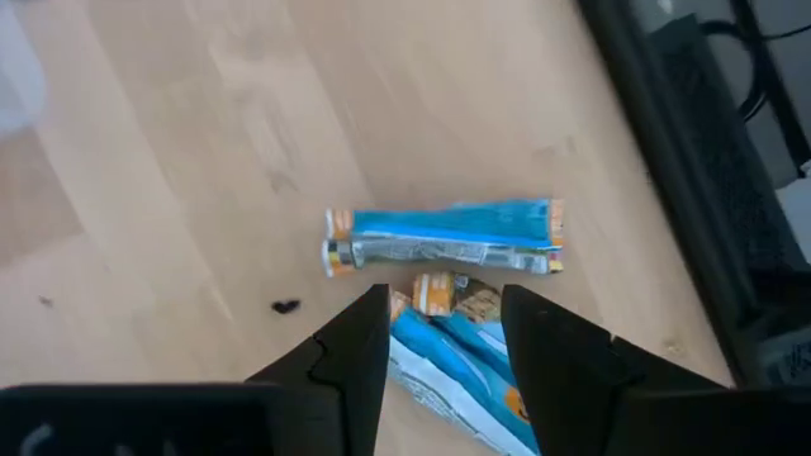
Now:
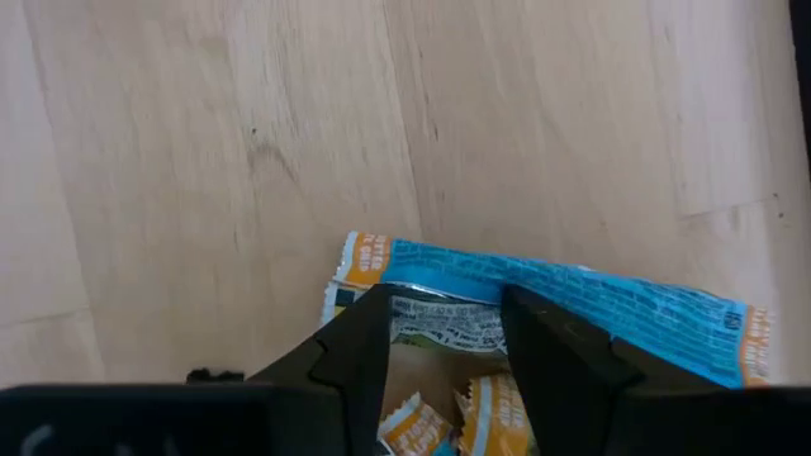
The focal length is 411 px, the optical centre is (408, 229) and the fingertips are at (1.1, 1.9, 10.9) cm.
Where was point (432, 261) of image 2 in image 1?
[380, 219]
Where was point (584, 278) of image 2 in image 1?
[462, 210]
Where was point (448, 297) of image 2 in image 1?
[392, 236]
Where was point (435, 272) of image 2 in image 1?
[382, 224]
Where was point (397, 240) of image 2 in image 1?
[355, 211]
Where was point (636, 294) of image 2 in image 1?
[490, 211]
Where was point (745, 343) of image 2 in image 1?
[551, 221]
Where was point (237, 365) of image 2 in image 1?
[294, 295]
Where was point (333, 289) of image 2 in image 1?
[326, 243]
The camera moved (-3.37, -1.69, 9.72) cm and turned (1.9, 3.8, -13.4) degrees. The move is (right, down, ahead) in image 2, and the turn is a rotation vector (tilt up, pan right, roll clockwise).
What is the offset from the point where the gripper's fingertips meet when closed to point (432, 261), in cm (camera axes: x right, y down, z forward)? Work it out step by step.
Match in image 1: (380, 219)
Lens distortion: small
Without the rotation = (380, 219) rotated by (-1.9, -3.8, 13.4) degrees = (354, 223)
Disparity in x = 354 − 432 = -78 px
Pixels from centre = 354 − 408 = -54 px
Depth = (focal length × move right − pixels from centre × move ahead) / disparity = (411 × (-3.37) − (-54) × 9.72) / (-78) = (-1385.07 − (-524.88)) / (-78) = -860.19 / (-78) = 11.0 cm
Right of the camera = (x − centre x) × depth / focal length = (432 − 408) × 11.0 / 411 = 0.6 cm
Down from the camera = (y − centre y) × depth / focal length = (261 − 229) × 11.0 / 411 = 0.9 cm
From the fingertips = (right, down, depth) − fingertips = (0.6, 0.9, 11.0) − (1.1, 1.9, 10.9) = (-0.5, -1.0, 0.1) cm
Would the fingertips close on that exact spot? maybe
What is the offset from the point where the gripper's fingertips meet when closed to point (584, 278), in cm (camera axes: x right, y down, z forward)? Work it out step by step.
Match in image 1: (462, 210)
Lens distortion: small
Without the rotation = (462, 210) rotated by (-1.9, -3.8, 13.4) degrees = (436, 233)
Disparity in x = 436 − 584 = -148 px
Pixels from centre = 436 − 408 = 28 px
Depth = (focal length × move right − pixels from centre × move ahead) / disparity = (411 × (-3.37) − 28 × 9.72) / (-148) = (-1385.07 − 272.16) / (-148) = -1657.23 / (-148) = 11.2 cm
Right of the camera = (x − centre x) × depth / focal length = (584 − 408) × 11.2 / 411 = 4.8 cm
Down from the camera = (y − centre y) × depth / focal length = (278 − 229) × 11.2 / 411 = 1.3 cm
From the fingertips = (right, down, depth) − fingertips = (4.8, 1.3, 11.2) − (1.1, 1.9, 10.9) = (3.7, -0.6, 0.3) cm
Would the fingertips close on that exact spot? maybe
